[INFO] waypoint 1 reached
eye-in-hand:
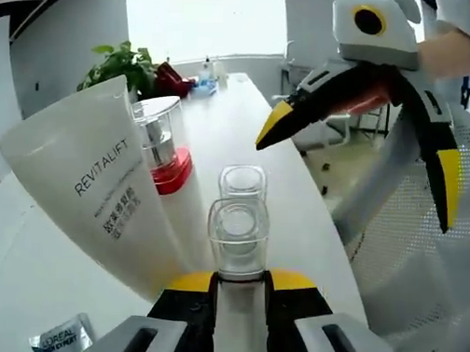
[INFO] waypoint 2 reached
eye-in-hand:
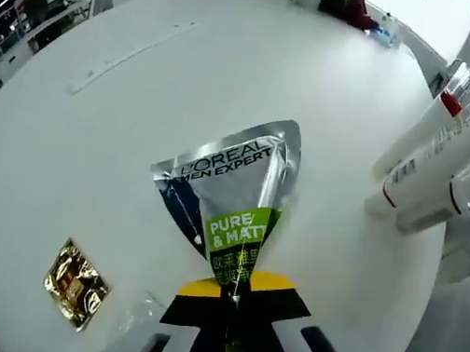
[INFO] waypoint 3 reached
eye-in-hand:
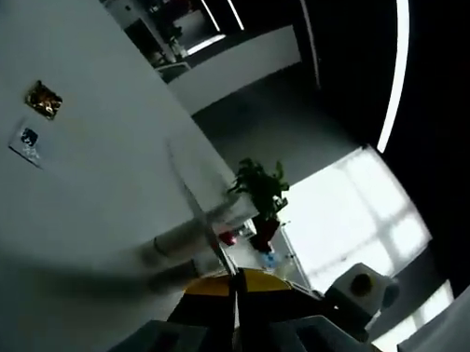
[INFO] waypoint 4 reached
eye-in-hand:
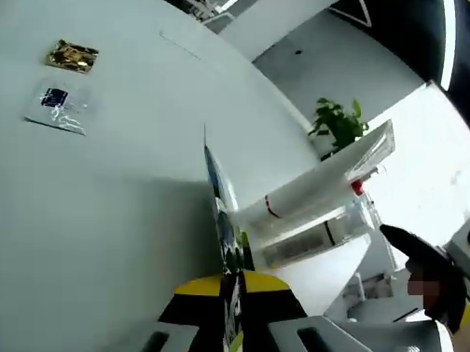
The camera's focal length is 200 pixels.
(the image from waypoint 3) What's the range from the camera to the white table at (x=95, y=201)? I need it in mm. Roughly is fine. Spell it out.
Two hundred twenty-seven millimetres

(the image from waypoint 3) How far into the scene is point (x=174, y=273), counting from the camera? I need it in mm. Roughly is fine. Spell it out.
Two hundred forty-eight millimetres

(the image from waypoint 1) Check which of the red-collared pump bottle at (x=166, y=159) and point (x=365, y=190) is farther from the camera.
Point (x=365, y=190)

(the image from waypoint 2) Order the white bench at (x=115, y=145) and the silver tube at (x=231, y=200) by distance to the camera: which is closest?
The silver tube

